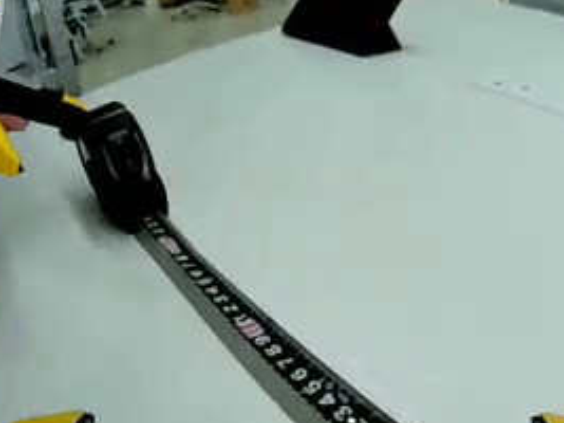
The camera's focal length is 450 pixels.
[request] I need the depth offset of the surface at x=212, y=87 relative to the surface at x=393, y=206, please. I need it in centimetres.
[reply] Roughly 26.5 cm
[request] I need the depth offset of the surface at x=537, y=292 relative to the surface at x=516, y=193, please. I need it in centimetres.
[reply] Roughly -7.2 cm
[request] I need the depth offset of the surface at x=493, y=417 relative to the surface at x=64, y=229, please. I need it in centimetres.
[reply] Roughly -18.6 cm
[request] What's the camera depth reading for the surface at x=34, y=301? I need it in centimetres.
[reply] Roughly 28.7 cm
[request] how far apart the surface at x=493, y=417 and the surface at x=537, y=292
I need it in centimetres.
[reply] Roughly 8.5 cm
